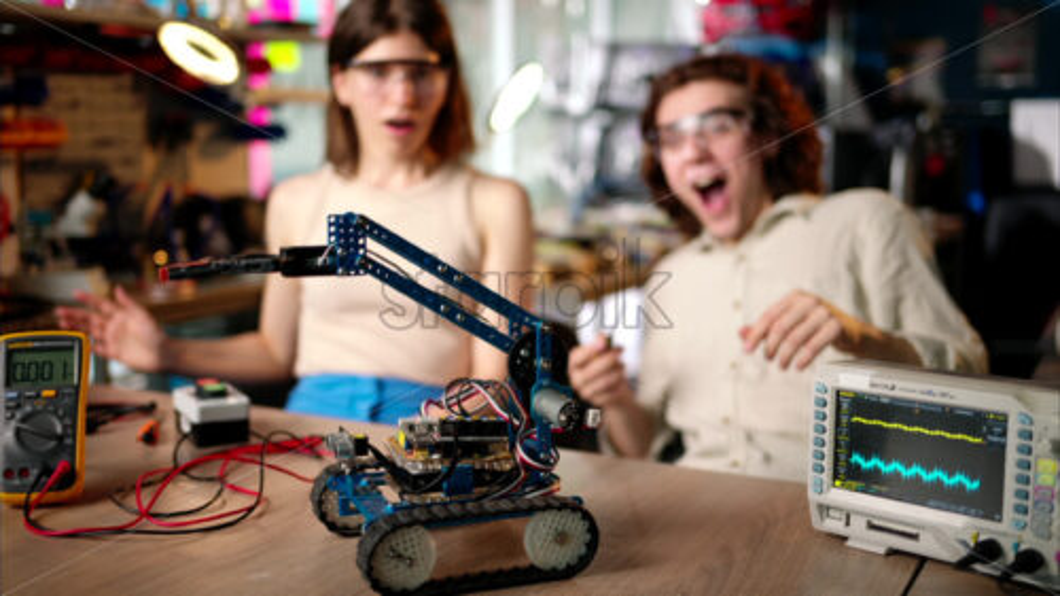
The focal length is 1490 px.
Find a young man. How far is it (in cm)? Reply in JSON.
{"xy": [762, 281], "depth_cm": 213.5}
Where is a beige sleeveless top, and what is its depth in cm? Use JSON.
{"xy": [363, 300], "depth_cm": 190.3}
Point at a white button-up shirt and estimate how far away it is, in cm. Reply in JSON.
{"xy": [762, 274], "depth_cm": 213.9}
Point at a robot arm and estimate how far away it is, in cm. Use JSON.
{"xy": [359, 259], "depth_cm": 152.4}
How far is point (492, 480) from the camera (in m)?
1.536
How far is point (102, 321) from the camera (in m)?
2.127
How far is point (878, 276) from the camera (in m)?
2.033
